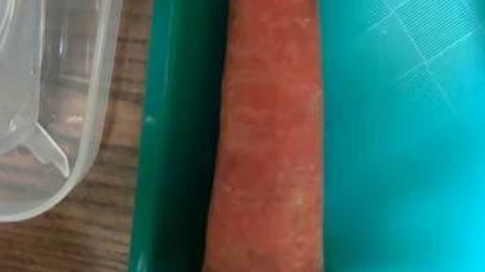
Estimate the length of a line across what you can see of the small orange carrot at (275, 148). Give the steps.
Physical size: about 2.0 cm
Opposite edges: (218, 148), (321, 149)
Size in pixels = sqrt((321 - 218)^2 + (149 - 148)^2) = 103 px
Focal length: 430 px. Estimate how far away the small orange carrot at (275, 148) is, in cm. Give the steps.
Depth = focal length * physical size / size in pixels = 430 * 2.0 / 103 = 8.3 cm
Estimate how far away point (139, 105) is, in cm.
9.9
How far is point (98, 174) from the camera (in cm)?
10.5
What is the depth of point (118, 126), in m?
0.101
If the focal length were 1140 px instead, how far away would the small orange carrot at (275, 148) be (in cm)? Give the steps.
Depth = focal length * physical size / size in pixels = 1140 * 2.0 / 103 = 22.1 cm
